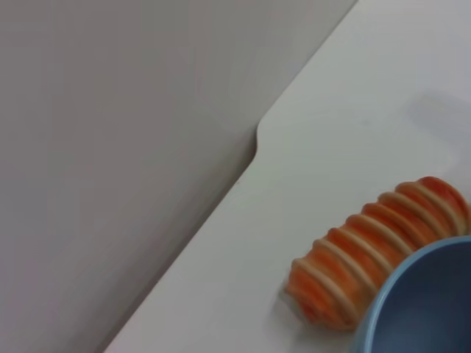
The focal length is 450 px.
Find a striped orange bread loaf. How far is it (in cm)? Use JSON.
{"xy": [334, 282], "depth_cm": 29.2}
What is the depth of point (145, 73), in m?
0.32
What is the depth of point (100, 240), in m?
0.33
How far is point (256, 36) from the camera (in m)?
0.42
